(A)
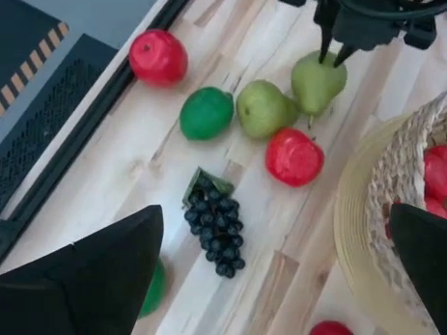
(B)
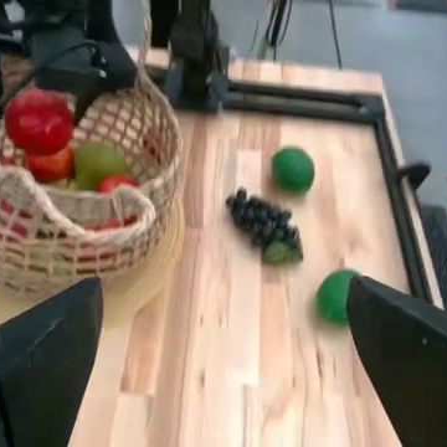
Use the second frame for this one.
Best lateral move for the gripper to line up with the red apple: left.
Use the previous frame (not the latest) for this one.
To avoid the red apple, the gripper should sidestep left.
